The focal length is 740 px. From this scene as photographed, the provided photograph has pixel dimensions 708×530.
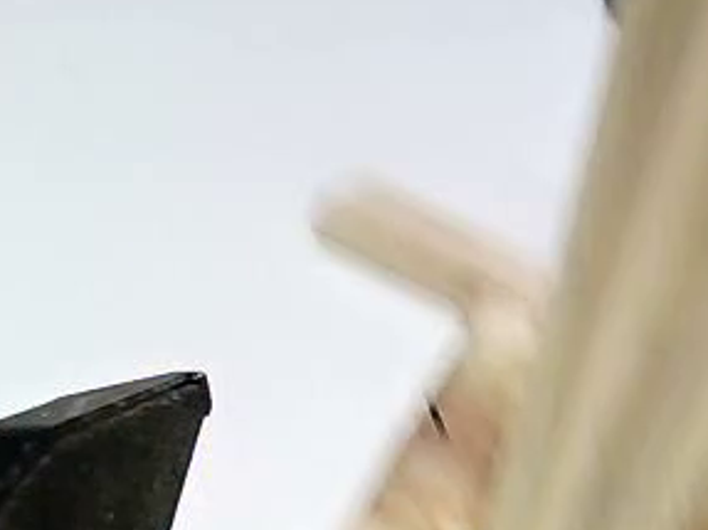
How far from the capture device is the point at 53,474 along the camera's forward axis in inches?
2.75

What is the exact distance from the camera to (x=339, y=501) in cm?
20.7

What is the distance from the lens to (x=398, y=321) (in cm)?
27.7

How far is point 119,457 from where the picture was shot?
8.2 cm

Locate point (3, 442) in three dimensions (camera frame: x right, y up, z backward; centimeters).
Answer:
(-3.0, -1.6, -7.1)

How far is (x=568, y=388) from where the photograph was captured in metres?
0.147

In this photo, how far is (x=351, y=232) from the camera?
314 mm

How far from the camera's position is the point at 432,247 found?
30.7cm

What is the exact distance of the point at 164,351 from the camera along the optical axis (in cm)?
24.1

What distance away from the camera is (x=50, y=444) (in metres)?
0.071

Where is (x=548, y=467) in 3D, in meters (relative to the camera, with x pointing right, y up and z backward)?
(0.043, -0.045, -0.158)
